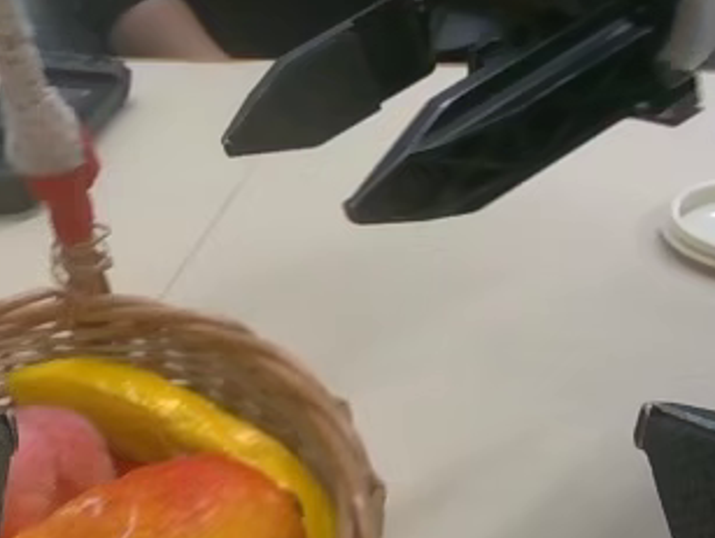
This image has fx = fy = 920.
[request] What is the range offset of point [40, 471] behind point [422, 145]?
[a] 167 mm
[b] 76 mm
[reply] [b] 76 mm
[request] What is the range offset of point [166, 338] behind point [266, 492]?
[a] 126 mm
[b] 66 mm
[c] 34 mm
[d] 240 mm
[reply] [b] 66 mm
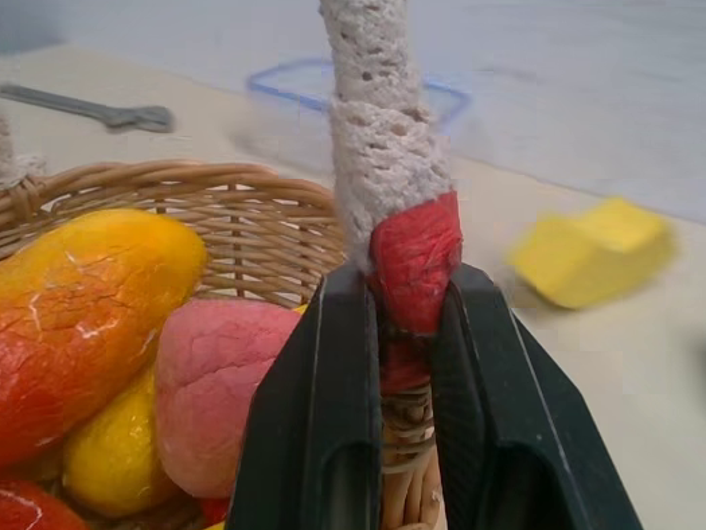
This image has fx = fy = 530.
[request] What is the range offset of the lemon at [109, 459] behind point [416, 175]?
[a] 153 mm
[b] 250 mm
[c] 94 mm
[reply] [c] 94 mm
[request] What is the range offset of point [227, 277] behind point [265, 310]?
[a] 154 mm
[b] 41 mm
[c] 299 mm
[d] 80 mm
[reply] [d] 80 mm
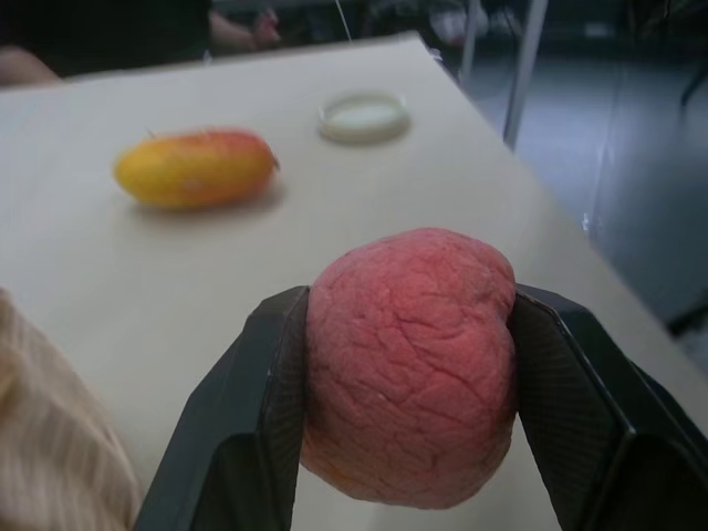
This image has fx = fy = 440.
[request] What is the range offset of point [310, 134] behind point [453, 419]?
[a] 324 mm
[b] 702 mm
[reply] [a] 324 mm
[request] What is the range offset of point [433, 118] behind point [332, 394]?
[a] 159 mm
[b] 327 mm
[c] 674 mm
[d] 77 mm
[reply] [b] 327 mm
